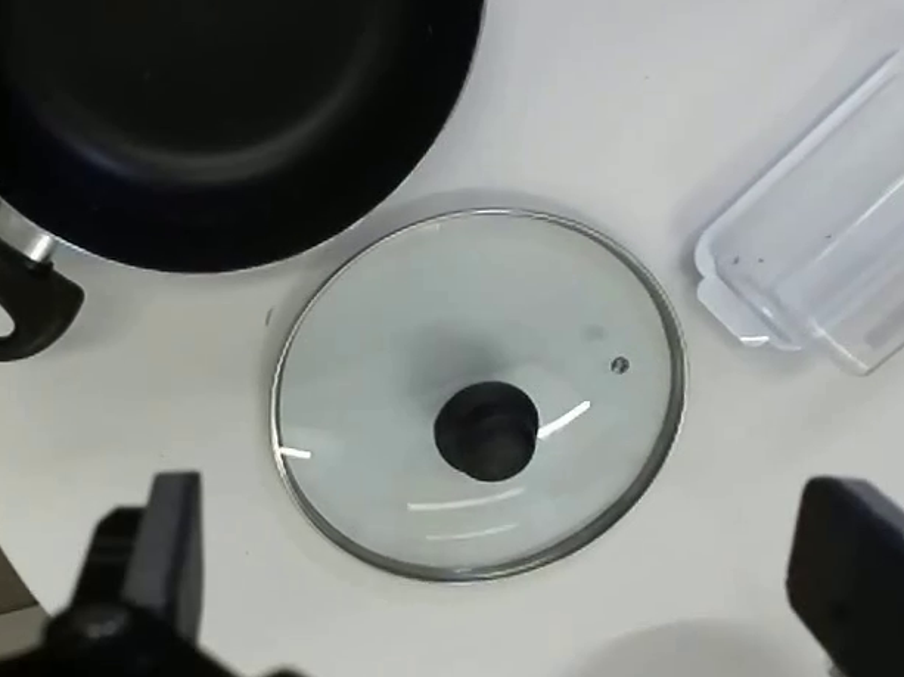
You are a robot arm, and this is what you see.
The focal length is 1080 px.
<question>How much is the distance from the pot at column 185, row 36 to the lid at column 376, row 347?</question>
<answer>203 millimeters.</answer>
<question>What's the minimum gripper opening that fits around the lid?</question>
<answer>246 millimeters.</answer>
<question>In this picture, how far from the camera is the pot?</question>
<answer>557 millimeters.</answer>
